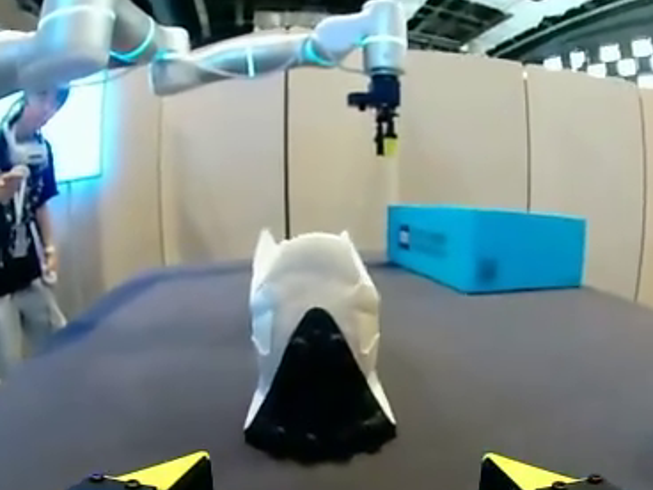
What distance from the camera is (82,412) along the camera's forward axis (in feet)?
0.748

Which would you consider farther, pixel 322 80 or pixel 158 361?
pixel 322 80

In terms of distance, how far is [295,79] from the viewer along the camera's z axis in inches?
69.83

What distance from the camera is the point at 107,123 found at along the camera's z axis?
1.824 m

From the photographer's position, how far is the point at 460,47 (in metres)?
5.012

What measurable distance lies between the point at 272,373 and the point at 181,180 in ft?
6.536

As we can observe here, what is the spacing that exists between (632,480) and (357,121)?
1.988 m

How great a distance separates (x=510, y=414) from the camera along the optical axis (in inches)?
8.65

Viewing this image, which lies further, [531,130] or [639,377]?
[531,130]

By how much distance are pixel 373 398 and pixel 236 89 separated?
1.935 meters

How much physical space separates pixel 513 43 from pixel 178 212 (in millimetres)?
5367

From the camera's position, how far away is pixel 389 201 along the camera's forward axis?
2.086 meters

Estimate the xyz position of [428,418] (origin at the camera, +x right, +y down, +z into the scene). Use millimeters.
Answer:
(69, 115, 226)

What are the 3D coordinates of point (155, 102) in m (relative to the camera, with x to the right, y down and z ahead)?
(-0.995, -0.886, 1.939)

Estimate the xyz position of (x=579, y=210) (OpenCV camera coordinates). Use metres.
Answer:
(1.495, -0.287, 1.880)

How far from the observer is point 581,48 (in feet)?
12.638

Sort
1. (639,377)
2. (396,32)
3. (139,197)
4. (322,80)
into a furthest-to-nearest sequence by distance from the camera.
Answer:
(139,197), (322,80), (396,32), (639,377)

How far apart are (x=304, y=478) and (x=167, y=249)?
6.861 feet

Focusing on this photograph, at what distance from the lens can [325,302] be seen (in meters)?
0.191

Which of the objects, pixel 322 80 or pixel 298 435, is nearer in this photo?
pixel 298 435

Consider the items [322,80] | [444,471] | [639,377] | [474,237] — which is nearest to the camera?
[444,471]

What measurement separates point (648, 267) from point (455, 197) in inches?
54.16

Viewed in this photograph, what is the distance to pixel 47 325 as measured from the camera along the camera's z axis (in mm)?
1225
